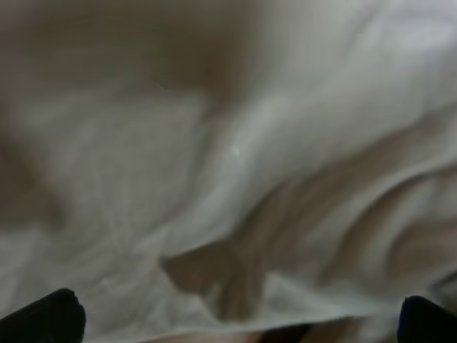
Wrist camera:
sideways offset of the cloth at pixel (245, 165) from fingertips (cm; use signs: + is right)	0.2
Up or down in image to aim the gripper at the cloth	up
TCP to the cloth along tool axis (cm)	3.4
